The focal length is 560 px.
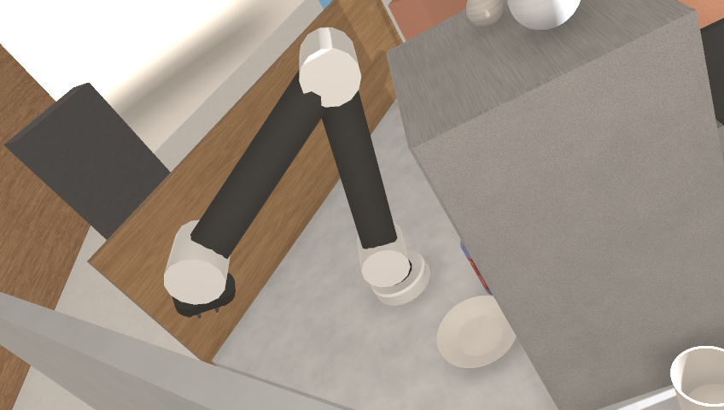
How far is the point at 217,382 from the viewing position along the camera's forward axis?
0.277 metres

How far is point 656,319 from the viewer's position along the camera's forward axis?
65.3cm

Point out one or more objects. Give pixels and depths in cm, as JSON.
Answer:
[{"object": "plate", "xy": [475, 333], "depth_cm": 93.9}]

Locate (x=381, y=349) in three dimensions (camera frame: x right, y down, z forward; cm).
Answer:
(3.5, 26.6, 102.2)

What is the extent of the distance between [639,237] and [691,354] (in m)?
0.206

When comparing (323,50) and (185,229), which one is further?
(185,229)

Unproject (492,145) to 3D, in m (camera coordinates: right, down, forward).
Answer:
(0.118, -0.054, 0.503)

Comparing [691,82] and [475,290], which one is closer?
[691,82]

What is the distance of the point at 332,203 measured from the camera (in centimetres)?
147.4

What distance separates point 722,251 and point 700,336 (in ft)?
0.453

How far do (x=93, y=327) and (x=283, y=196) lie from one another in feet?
3.359

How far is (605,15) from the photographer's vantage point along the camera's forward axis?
50.2 cm

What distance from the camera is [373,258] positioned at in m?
1.012

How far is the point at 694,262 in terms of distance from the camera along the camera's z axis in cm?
60.2

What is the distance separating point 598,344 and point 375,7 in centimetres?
126.9

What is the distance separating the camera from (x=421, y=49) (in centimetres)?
64.9

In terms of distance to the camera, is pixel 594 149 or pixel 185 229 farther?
pixel 185 229

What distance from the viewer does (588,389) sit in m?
0.727
